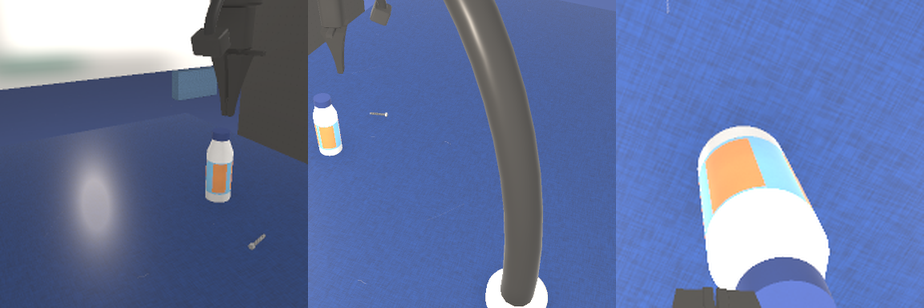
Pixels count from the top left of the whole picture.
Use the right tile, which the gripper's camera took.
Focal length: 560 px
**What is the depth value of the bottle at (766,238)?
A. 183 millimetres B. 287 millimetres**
A

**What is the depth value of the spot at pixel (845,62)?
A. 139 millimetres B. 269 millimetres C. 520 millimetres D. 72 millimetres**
B

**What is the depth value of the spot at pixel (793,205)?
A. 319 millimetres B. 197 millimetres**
B

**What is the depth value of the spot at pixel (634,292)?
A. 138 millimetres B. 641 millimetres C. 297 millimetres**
C

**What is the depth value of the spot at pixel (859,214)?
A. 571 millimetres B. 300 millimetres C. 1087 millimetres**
B

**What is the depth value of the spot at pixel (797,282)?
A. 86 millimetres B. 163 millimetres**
B

